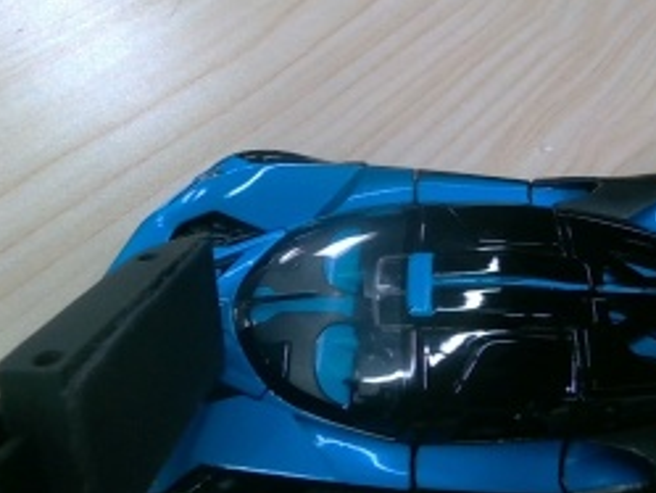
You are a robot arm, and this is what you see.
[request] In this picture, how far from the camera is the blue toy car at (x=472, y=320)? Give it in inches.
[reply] 3.6in
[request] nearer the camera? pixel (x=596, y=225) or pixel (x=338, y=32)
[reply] pixel (x=596, y=225)
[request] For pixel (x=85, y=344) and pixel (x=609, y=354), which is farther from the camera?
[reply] pixel (x=609, y=354)
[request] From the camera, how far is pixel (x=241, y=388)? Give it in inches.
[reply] 3.9in
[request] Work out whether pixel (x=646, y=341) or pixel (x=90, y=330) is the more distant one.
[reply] pixel (x=646, y=341)
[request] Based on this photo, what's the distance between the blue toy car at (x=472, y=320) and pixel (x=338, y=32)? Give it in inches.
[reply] 4.5in
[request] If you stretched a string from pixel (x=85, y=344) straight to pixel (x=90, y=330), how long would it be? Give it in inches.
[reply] 0.1in
